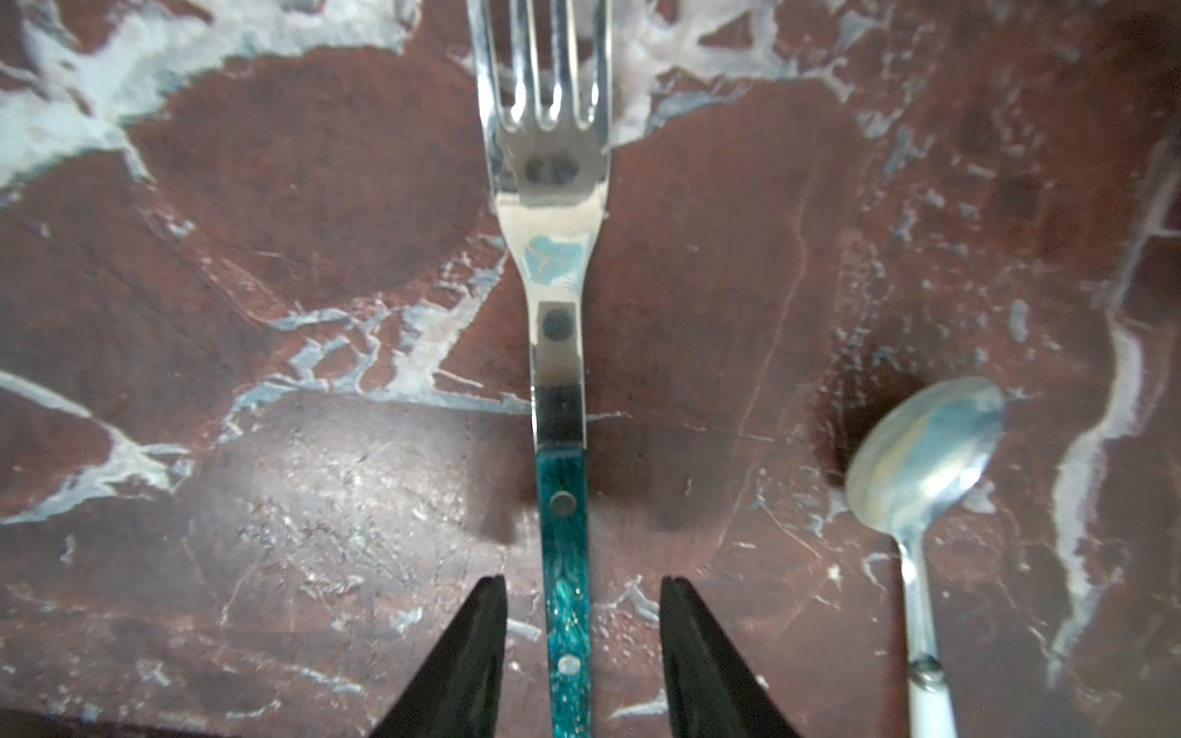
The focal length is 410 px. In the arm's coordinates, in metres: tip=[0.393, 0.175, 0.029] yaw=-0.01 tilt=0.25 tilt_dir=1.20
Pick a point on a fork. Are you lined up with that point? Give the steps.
Fork: at (563, 543)
Spot straight below the gripper: (580, 569)
Offset right in the picture ≈ -0.004 m
Offset up in the picture ≈ 0.007 m
Picture right, in the arm's axes = (cos(yaw), sin(yaw)) = (cos(-0.01), sin(-0.01)) = (1.000, -0.010)
Picture up, in the arm's axes = (-sin(yaw), cos(yaw)) = (0.010, 1.000)
Move = offset right * picture right + offset up * picture up = -0.004 * (1.000, -0.010) + 0.007 * (0.010, 1.000) = (-0.004, 0.007) m
Target = tip + move = (0.393, 0.175) + (-0.004, 0.007) = (0.389, 0.182) m
Distance to move = sqrt((-0.004)^2 + 0.007^2) = 0.008 m
Lined up (within 0.02 m)? 0.008 < 0.02, so yes
